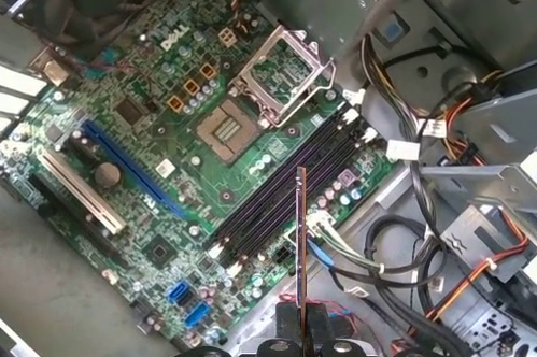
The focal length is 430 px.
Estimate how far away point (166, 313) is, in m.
0.352
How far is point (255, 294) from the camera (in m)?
0.351
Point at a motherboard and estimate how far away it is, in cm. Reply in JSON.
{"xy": [159, 169], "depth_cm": 34.8}
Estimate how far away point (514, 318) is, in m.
0.327
